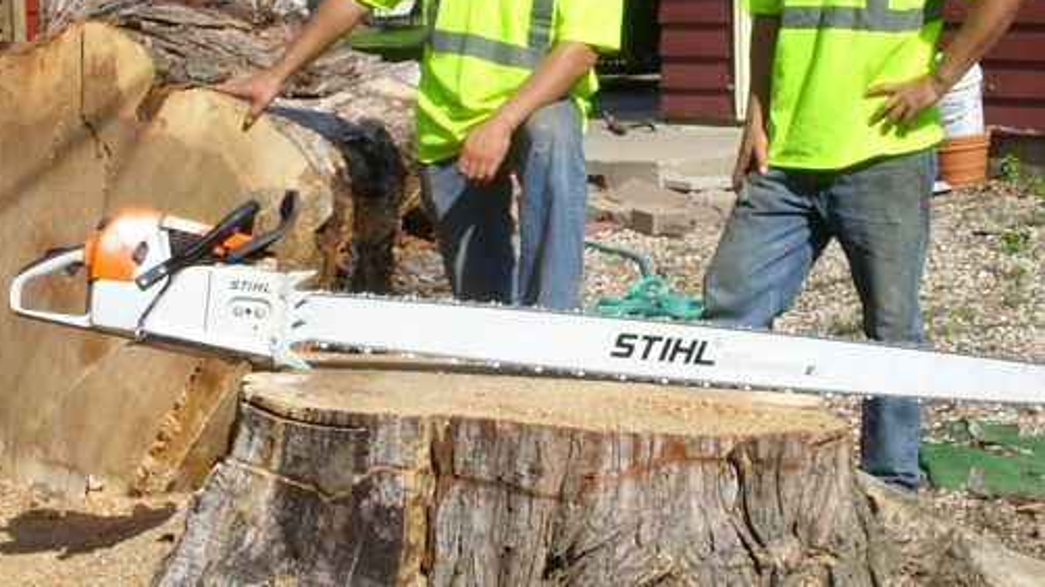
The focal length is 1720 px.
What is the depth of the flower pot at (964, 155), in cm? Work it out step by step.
Endpoints: (965, 134), (965, 187)
True span ≈ 28.4 cm
Span in the image = 187 − 134 = 53 px
Depth = focal length × true span / span in the image = 1720 × 28.4 / 53 = 921.7 cm
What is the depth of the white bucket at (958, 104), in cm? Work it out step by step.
Endpoints: (975, 63), (977, 133)
True span ≈ 37.3 cm
Span in the image = √((977 − 975)² + (133 − 63)²) = 70 px
Depth = focal length × true span / span in the image = 1720 × 37.3 / 70 = 916.5 cm
